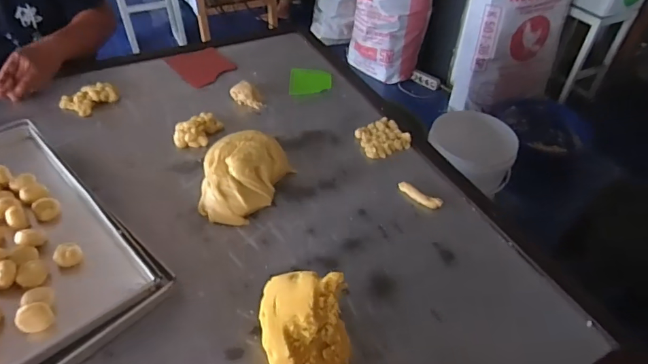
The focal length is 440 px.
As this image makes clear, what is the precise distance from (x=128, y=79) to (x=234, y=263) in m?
0.635

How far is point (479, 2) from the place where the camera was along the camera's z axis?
1918 mm

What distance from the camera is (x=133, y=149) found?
946 millimetres

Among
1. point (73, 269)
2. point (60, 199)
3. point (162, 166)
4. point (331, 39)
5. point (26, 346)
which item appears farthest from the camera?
point (331, 39)

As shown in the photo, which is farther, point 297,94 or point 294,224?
point 297,94

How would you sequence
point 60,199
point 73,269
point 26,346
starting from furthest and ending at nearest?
point 60,199, point 73,269, point 26,346

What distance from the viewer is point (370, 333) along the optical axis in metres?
0.656

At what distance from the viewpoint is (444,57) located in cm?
227.5

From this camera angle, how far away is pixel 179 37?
2.560 meters

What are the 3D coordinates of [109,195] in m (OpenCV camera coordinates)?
(-0.400, 0.026, 0.835)

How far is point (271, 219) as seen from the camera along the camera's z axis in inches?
31.48

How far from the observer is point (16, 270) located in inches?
25.40

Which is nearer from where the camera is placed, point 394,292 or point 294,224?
point 394,292

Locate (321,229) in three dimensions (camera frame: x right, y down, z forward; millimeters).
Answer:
(-3, 84, 789)

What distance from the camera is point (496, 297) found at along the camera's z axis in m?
0.688

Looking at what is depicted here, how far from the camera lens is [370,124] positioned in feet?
3.239

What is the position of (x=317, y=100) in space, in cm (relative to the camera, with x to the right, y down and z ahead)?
(-1.6, -20.3, 109.1)

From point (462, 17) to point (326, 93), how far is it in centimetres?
129.7

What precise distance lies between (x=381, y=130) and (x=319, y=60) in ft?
1.172

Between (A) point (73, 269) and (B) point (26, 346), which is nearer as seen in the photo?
(B) point (26, 346)

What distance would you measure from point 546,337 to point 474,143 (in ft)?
3.291

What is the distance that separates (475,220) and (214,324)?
48.5 centimetres

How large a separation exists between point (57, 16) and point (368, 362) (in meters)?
1.207
